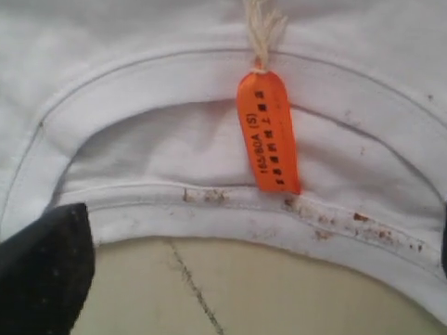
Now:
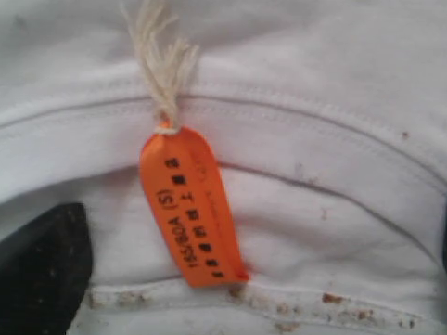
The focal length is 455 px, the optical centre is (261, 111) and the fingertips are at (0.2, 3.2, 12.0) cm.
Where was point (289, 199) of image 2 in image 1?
[338, 137]
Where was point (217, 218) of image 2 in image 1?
[285, 141]
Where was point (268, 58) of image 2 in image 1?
[335, 31]
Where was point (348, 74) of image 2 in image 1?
[391, 48]
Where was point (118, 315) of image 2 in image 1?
[202, 208]
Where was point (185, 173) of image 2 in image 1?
[267, 104]
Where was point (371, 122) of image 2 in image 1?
[405, 85]
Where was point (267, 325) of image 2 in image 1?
[309, 231]
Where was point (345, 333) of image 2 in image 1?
[367, 247]
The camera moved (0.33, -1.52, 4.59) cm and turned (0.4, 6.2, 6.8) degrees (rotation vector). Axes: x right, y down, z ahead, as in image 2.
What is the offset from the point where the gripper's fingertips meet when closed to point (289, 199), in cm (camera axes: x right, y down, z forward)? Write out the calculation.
In image 1: (338, 137)
Lens distortion: small
With the camera's turn undone = (338, 137) rotated by (-0.4, -6.2, -6.8) degrees = (291, 134)
Disparity in y = 134 − 199 = -65 px
Pixels from centre = 134 − 111 = 23 px
Depth = (focal length × move down − pixels from centre × move ahead) ÷ disparity = (455 × (-1.52) − 23 × 4.59) ÷ (-65) = (-691.6 − 105.57) ÷ (-65) = -797.17 ÷ (-65) = 12.3 cm
Right of the camera = (x − centre x) × depth ÷ focal length = (289 − 261) × 12.3 ÷ 455 = 0.8 cm
Down from the camera = (y − centre y) × depth ÷ focal length = (199 − 111) × 12.3 ÷ 455 = 2.4 cm
Offset = (right, down, depth) − fingertips = (0.8, 2.4, 12.3) − (0.2, 3.2, 12.0) = (0.6, -0.8, 0.3) cm
Would closing now pinch that exact spot? maybe
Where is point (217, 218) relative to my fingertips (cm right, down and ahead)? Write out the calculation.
In image 1: (285, 141)
Lens distortion: small
With the camera's turn undone = (285, 141) rotated by (-0.4, -6.2, -6.8) degrees = (239, 144)
Disparity in y = 144 − 218 = -74 px
Pixels from centre = 144 − 111 = 33 px
Depth = (focal length × move down − pixels from centre × move ahead) ÷ disparity = (455 × (-1.52) − 33 × 4.59) ÷ (-74) = (-691.6 − 151.47) ÷ (-74) = -843.07 ÷ (-74) = 11.4 cm
Right of the camera = (x − centre x) × depth ÷ focal length = (217 − 261) × 11.4 ÷ 455 = -1.1 cm
Down from the camera = (y − centre y) × depth ÷ focal length = (218 − 111) × 11.4 ÷ 455 = 2.7 cm
Offset = (right, down, depth) − fingertips = (-1.1, 2.7, 11.4) − (0.2, 3.2, 12.0) = (-1.3, -0.5, -0.6) cm
Would closing now pinch that exact spot? yes
